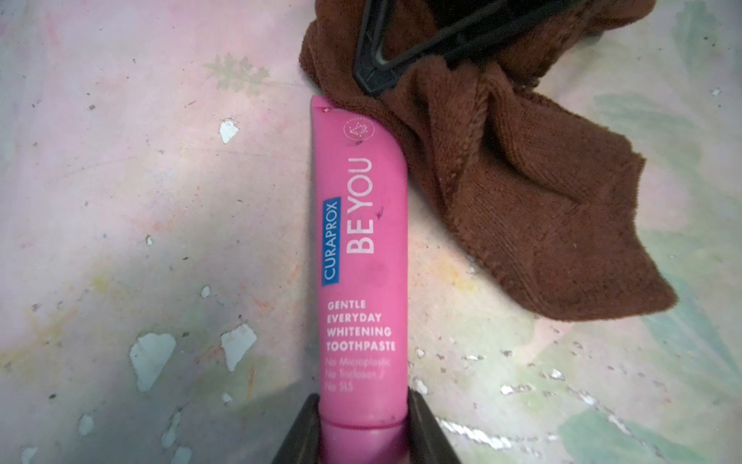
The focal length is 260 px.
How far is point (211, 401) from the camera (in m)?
0.098
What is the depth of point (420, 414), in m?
0.079
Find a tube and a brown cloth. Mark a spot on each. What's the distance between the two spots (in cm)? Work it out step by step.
Tube: at (359, 161), depth ≈ 10.5 cm
Brown cloth: at (526, 178), depth ≈ 10.7 cm
Difference in the image plane ≈ 6.9 cm
Depth difference = 10.7 − 10.5 = 0.2 cm
Total distance = √(difference in the image plane² + depth difference²) = √(6.9² + 0.2²) = 6.9 cm
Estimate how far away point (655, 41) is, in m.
0.129
